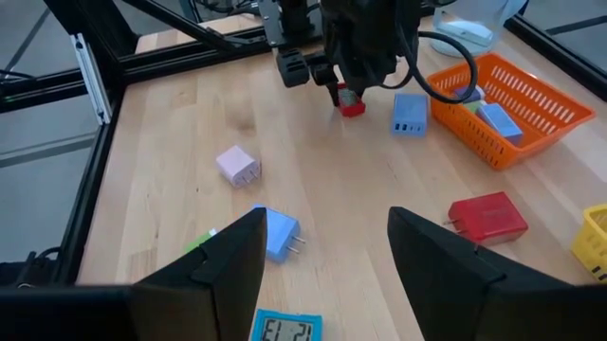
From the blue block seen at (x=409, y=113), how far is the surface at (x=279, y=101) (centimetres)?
20.6
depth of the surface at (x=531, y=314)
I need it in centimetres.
4.8
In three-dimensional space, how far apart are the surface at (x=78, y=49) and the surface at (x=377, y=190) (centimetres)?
53.8
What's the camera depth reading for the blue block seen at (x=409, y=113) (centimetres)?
41.4
